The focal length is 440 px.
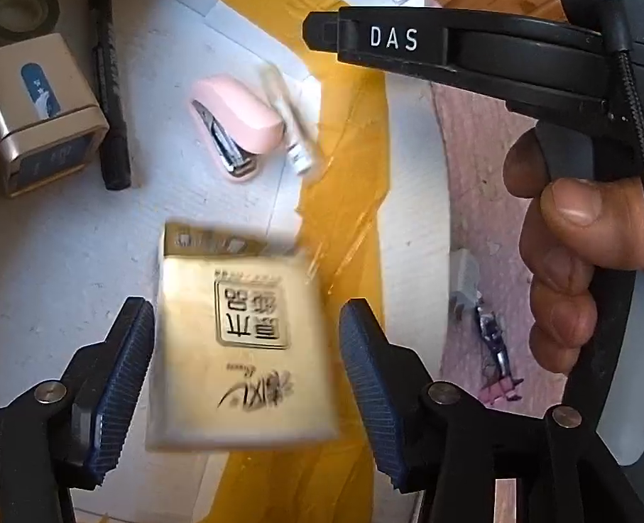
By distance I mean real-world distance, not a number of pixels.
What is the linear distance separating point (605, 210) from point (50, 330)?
20.6 centimetres

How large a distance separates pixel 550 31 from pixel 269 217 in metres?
0.197

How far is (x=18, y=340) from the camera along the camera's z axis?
151 millimetres

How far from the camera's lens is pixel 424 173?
17.3 centimetres

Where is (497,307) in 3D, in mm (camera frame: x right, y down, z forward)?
(179, 51, 420)

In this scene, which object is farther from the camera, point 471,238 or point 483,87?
point 471,238

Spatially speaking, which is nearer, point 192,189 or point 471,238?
point 192,189

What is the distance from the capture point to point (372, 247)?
7.20 inches

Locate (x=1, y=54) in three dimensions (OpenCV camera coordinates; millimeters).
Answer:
(-123, -78, 123)

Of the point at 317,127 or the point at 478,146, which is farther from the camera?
the point at 478,146

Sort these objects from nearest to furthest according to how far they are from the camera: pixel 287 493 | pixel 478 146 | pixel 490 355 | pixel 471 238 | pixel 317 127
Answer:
pixel 287 493, pixel 317 127, pixel 490 355, pixel 471 238, pixel 478 146

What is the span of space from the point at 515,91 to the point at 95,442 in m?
0.111

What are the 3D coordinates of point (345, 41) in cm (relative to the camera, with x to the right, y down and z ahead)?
(0.9, -6.3, 11.7)

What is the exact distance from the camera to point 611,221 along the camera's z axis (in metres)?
0.097

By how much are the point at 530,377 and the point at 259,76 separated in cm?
41.9

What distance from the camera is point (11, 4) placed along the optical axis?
159mm

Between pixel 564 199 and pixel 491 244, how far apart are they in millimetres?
357

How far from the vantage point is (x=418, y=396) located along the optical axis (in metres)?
0.087

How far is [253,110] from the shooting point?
0.699ft

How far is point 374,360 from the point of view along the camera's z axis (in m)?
0.097

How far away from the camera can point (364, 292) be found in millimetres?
173

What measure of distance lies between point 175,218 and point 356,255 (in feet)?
0.313

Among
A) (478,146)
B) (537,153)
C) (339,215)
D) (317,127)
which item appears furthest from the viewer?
(478,146)
